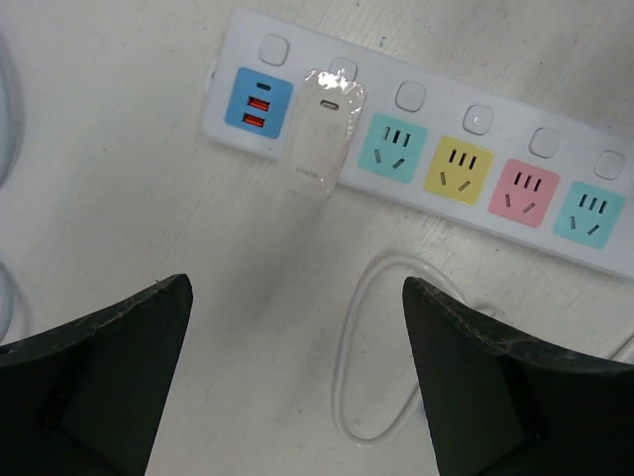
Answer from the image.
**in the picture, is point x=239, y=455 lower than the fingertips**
Yes

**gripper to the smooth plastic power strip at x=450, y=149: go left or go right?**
Right

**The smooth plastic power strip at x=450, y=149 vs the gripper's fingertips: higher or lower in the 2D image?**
Higher

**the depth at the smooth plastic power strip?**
~22.9 centimeters

